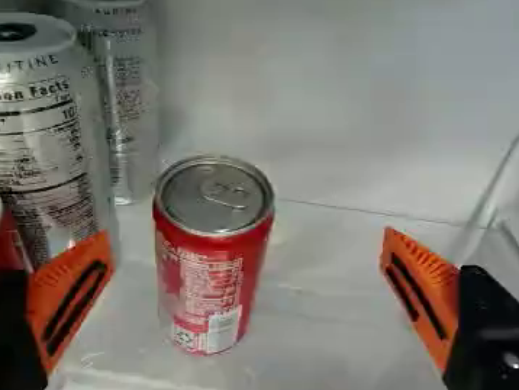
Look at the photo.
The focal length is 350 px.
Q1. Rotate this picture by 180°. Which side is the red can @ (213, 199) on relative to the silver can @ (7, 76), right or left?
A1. Left

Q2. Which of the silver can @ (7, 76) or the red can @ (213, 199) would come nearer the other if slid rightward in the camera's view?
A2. The silver can

